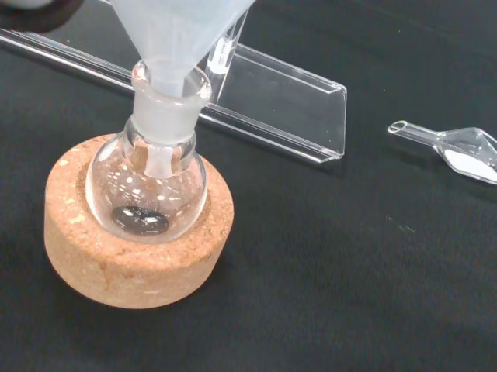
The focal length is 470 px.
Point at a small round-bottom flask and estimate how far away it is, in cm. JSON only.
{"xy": [147, 187], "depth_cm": 18.3}
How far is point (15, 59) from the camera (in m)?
0.28
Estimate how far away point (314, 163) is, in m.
0.31
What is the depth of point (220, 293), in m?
0.21
